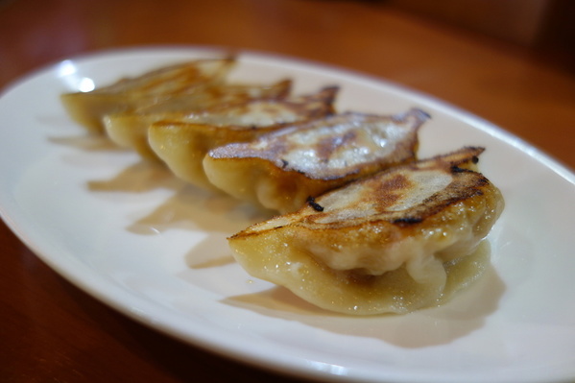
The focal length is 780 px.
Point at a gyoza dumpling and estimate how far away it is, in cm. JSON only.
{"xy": [380, 238], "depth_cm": 21.4}
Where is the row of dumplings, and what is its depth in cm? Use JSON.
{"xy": [312, 180], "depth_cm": 24.7}
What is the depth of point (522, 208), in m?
0.26
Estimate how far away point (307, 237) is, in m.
0.22
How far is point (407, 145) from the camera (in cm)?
26.8
